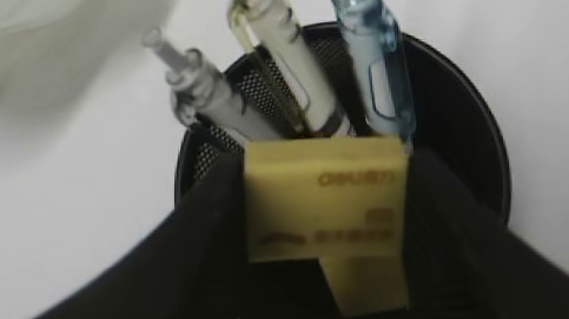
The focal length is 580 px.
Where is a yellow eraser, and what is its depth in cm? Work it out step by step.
Position in the image: (329, 228)
Opposite edges: (246, 226), (403, 226)
Span in the image = 403 - 246 = 157 px
Physical span: about 3.1 cm
Distance from the camera = focal length * physical span / span in the image = 580 * 3.1 / 157 = 11.5 cm
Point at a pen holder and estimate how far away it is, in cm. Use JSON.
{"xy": [472, 133], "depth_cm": 15.5}
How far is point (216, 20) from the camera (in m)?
0.26
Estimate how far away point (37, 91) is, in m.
0.26
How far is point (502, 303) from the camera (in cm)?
6.9
